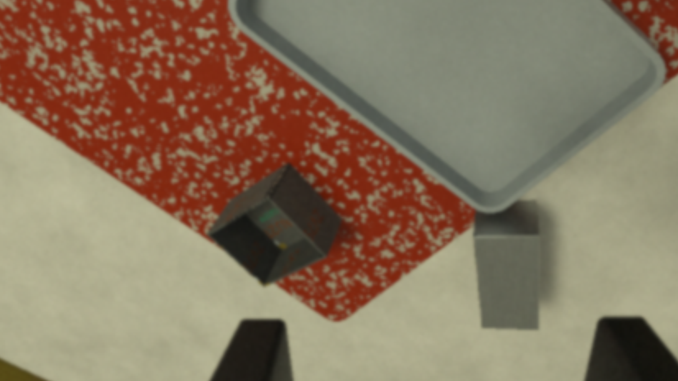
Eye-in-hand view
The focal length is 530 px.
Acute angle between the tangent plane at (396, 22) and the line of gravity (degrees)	90
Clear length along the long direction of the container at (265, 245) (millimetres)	63
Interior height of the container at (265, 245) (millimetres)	40
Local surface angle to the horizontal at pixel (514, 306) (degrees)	0
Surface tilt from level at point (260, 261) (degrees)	90
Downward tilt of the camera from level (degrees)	51
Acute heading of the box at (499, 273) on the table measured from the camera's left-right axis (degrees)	77
